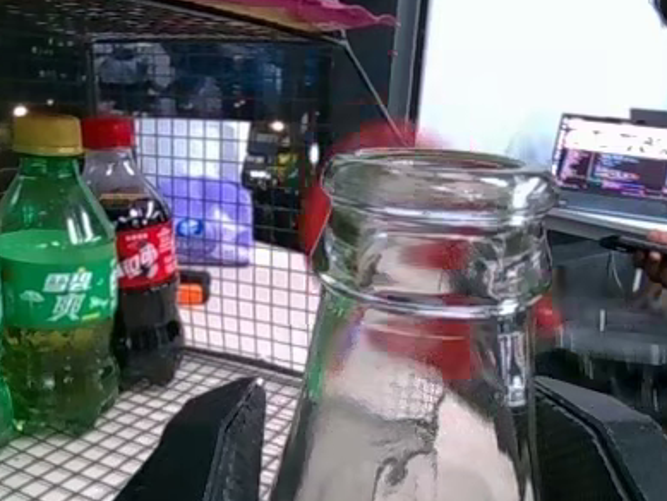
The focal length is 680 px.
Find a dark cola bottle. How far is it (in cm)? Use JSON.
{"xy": [148, 335], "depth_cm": 40.7}
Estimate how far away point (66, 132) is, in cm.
31.7
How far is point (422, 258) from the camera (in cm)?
8.2
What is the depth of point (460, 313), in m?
0.08
